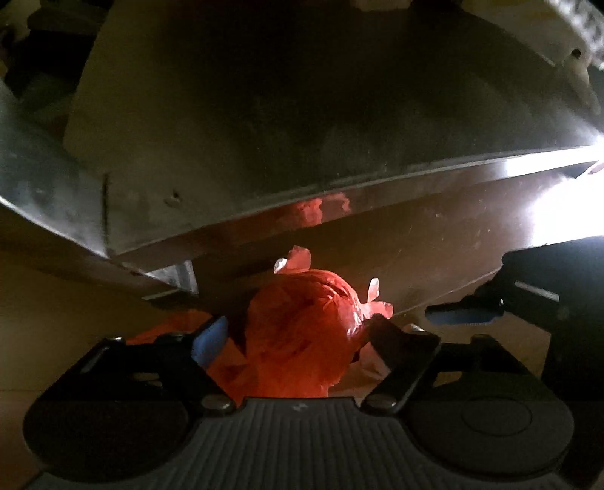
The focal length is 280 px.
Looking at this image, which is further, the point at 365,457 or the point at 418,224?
the point at 418,224

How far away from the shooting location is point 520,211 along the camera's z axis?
226 mm

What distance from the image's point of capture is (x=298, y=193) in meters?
0.11

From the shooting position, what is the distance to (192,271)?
18.9 centimetres

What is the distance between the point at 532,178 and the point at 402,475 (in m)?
0.34

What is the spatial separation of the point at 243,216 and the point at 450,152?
101 mm

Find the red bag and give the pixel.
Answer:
(302, 332)

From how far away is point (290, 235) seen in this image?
199mm

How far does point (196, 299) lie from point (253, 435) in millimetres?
157

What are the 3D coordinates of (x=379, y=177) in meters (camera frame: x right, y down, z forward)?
(0.034, -0.030, 0.112)

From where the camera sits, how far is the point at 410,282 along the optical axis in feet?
0.66

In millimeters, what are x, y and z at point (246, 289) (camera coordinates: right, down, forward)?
(-36, 27, 192)

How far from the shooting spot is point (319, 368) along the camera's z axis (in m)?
0.13

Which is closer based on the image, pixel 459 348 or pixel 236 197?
pixel 459 348

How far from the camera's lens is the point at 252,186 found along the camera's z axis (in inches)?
4.09

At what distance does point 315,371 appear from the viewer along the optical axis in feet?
0.41

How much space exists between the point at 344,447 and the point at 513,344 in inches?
10.02

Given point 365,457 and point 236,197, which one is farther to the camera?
point 236,197
